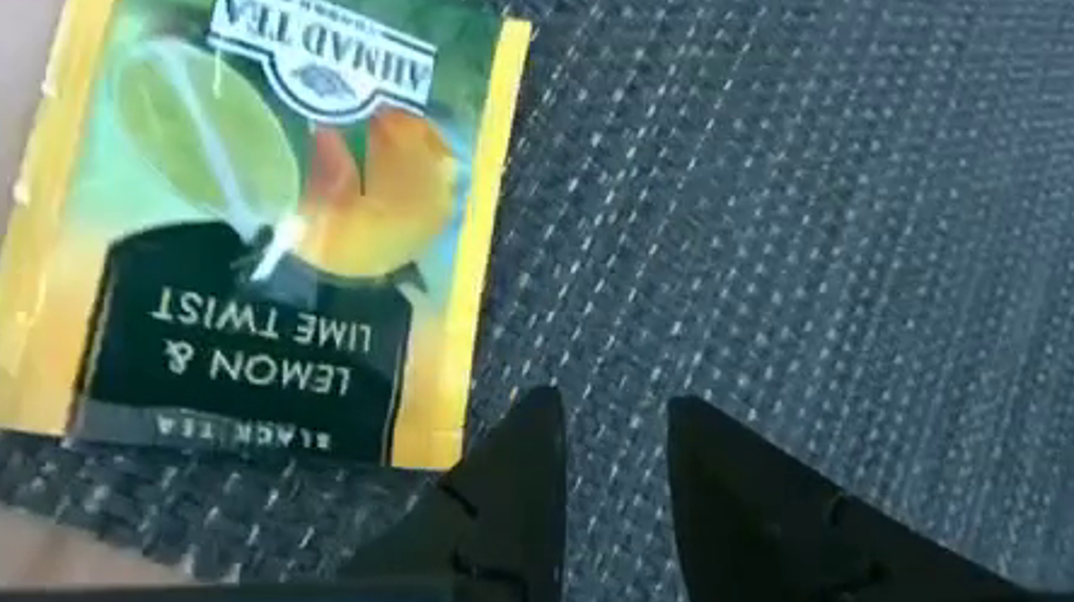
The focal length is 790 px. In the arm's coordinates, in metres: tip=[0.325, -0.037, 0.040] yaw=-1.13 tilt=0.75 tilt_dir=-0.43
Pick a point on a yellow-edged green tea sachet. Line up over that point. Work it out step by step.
Yellow-edged green tea sachet: at (235, 305)
Where the gripper would land: (504, 416)
Offset right in the picture ≈ -0.046 m
Offset up in the picture ≈ 0.017 m
Picture right, in the arm's axes = (cos(yaw), sin(yaw)) = (cos(-1.13), sin(-1.13)) = (0.427, -0.904)
Picture up, in the arm's axes = (-sin(yaw), cos(yaw)) = (0.904, 0.427)
Move = offset right × picture right + offset up × picture up = -0.046 × (0.427, -0.904) + 0.017 × (0.904, 0.427) = (-0.004, 0.049) m
Goal = tip + move = (0.325, -0.037) + (-0.004, 0.049) = (0.321, 0.012) m
Length of the move = √((-0.004)² + 0.049²) = 0.049 m
Already lined up (within 0.02 m)? 0.049 ≥ 0.02, so no
